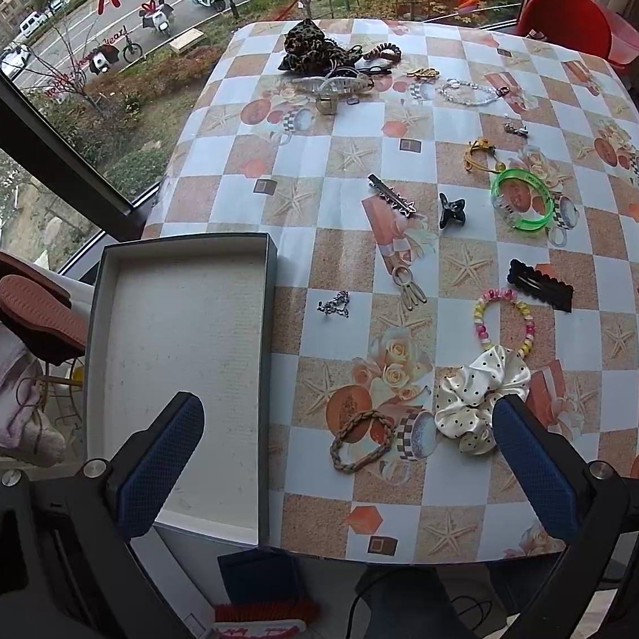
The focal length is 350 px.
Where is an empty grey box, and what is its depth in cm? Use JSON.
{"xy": [178, 361], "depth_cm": 31.9}
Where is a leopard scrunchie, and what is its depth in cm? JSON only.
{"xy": [309, 48], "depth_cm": 40.7}
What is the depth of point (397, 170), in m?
0.374
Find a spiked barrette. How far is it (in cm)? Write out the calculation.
Location: (393, 197)
Opposite edges: (368, 180), (414, 215)
Size in pixels = √((414 - 368)² + (215 - 180)²) = 58 px
Real size ≈ 6.2 cm
Depth = focal length · real size / size in pixels = 350 · 6.2 / 58 = 37.4 cm
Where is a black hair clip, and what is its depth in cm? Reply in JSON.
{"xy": [541, 286], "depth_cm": 31.8}
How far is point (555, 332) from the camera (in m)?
0.307
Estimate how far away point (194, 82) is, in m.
1.326
